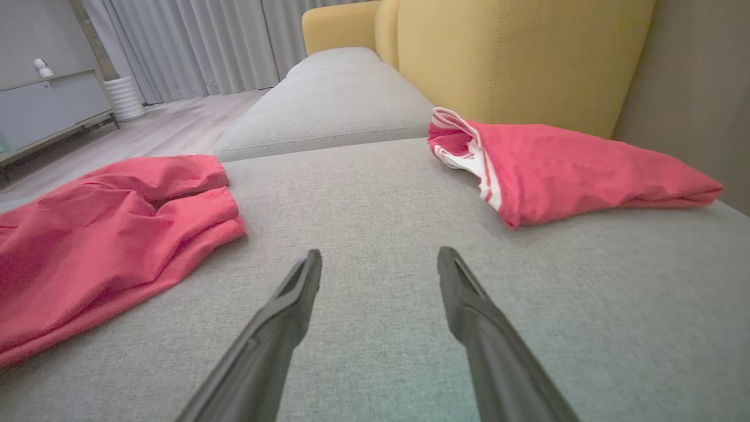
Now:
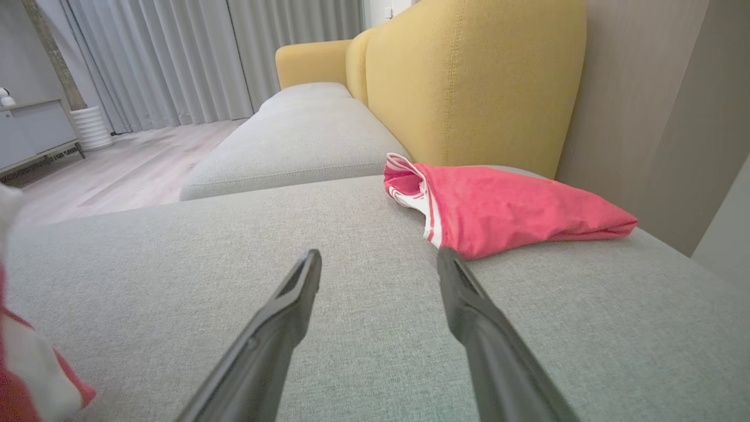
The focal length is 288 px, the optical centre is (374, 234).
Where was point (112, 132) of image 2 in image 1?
[144, 103]
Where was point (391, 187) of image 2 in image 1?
[437, 146]
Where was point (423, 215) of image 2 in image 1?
[474, 176]
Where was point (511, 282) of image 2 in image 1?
[578, 250]
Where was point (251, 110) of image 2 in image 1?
[277, 79]
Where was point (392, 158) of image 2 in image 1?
[440, 114]
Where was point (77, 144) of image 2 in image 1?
[112, 114]
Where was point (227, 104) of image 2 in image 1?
[254, 74]
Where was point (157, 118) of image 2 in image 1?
[186, 89]
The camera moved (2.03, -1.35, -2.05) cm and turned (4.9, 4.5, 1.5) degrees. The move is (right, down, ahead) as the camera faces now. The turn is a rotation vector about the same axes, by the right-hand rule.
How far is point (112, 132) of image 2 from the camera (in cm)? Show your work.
Match in image 1: (144, 103)
Lens distortion: too large to triangulate
Depth by eye ≈ 332.9 cm
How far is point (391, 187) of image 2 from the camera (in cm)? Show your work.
Match in image 1: (437, 146)
Lens distortion: small
With the camera's turn undone = (437, 146) rotated by (-4.9, -4.5, -1.5) degrees = (411, 172)
Shift in x = 411 - 391 = 20 px
Pixels from centre = 411 - 374 = 37 px
Depth = (focal length * move right - pixels from centre * move ahead) / shift = (288 * 2.03 - 37 * (-2.05)) / 20 = (584.64 - (-75.85)) / 20 = 660.49 / 20 = 33.0 cm
